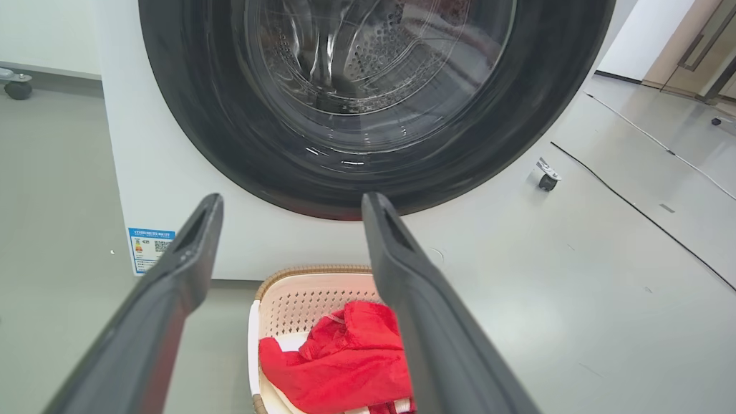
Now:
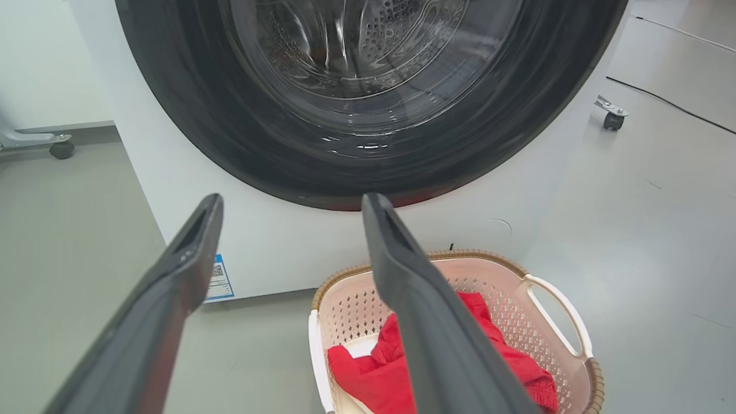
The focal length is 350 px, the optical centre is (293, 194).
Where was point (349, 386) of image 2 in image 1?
[273, 376]
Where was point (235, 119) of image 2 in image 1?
[221, 106]
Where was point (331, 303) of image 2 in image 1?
[273, 297]
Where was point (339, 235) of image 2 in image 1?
[292, 235]
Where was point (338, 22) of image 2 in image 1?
[330, 37]
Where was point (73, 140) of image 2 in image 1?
[32, 82]
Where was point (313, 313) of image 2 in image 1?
[256, 303]
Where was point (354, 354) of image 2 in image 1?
[283, 348]
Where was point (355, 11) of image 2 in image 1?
[349, 31]
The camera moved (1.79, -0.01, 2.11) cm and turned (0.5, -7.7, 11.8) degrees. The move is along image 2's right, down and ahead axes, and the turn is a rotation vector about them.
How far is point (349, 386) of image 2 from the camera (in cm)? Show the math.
In image 1: (273, 376)
Lens distortion: small
With the camera's turn undone = (273, 376) rotated by (-0.5, 7.7, -11.8) degrees = (358, 377)
Disparity in x = 358 - 349 = 9 px, too small to triangulate
Estimated depth ~ 45.5 cm
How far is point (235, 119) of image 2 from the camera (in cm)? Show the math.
In image 1: (221, 106)
Lens distortion: small
With the camera's turn undone = (221, 106) rotated by (-0.5, 7.7, -11.8) degrees = (253, 122)
Disparity in x = 253 - 235 = 18 px
Pixels from centre = 253 - 293 = -40 px
Depth = (focal length * move right - pixels from centre * move ahead) / disparity = (350 * 1.79 - (-40) * 2.11) / 18 = (626.5 - (-84.4)) / 18 = 710.9 / 18 = 39.5 cm
